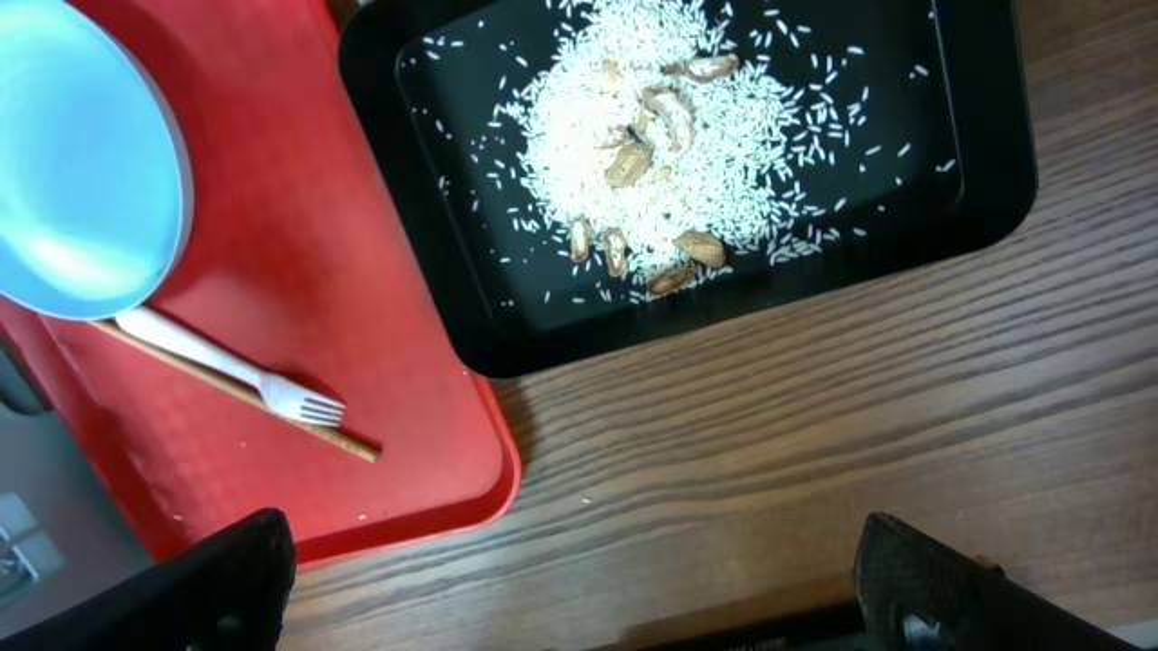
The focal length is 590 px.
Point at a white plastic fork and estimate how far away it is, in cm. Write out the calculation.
Location: (295, 404)
Opposite edges: (117, 314), (338, 423)
Size in the image = √((338 − 117)² + (423 − 314)²) = 246 px
Actual size ≈ 15.5 cm
Depth = focal length × actual size / size in the image = 590 × 15.5 / 246 = 37.2 cm
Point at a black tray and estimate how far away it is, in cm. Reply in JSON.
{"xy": [959, 114], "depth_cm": 26.5}
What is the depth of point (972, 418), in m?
0.31
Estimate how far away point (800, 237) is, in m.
0.29
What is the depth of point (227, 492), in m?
0.41
